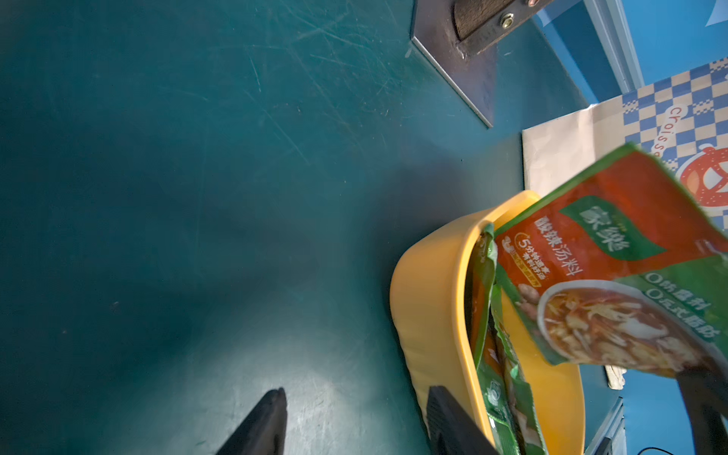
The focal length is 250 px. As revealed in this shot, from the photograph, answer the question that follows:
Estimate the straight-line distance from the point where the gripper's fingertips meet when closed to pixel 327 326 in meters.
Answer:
0.06

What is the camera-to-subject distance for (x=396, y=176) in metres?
0.19

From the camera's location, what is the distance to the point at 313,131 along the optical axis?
0.495ft

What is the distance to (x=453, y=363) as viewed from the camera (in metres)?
0.13

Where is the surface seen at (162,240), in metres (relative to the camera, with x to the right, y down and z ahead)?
(-0.082, -0.001, 0.107)

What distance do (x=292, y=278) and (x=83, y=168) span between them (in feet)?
0.30

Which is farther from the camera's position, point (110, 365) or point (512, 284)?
point (512, 284)

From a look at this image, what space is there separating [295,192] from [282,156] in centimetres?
1.9

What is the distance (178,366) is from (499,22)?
321mm

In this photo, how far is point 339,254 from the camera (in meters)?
0.16

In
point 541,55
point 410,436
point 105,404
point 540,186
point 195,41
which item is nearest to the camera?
point 105,404

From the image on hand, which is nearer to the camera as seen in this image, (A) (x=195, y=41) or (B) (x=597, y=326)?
(A) (x=195, y=41)

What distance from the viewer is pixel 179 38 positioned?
0.11 meters

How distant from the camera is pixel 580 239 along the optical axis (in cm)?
15.5

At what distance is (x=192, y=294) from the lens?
0.11m

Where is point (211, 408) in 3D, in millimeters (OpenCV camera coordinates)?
(-67, 70, 114)

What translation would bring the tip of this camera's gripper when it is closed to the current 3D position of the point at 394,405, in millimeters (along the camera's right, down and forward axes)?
(25, 58, 84)

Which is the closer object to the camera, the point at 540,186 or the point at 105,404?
the point at 105,404

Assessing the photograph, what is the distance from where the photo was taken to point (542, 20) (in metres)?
0.39

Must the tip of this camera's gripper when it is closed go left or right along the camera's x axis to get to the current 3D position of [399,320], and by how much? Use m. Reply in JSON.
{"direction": "right", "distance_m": 0.026}

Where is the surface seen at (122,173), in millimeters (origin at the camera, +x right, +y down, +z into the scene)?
(-93, -25, 100)

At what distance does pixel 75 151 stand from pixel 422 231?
0.633 feet

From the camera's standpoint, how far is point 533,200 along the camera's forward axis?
184 millimetres

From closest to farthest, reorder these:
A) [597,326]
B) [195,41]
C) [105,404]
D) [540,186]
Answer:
[105,404] → [195,41] → [597,326] → [540,186]

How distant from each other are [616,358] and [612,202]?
0.10 m

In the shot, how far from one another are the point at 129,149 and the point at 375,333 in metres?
0.15

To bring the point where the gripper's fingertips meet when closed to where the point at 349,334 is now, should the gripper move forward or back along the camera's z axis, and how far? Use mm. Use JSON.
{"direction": "forward", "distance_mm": 64}
